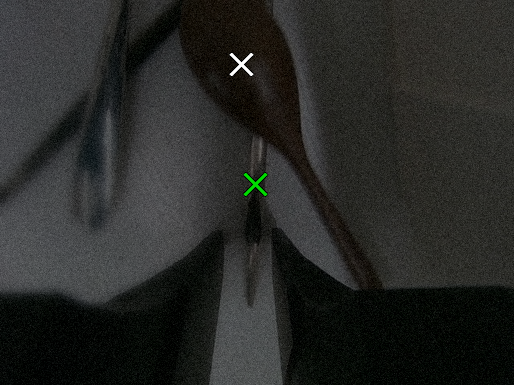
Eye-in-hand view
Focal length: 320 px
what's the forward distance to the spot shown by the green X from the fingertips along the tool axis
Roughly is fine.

roughly 11 mm

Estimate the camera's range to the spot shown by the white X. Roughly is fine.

roughly 105 mm

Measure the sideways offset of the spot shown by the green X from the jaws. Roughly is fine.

4 mm right

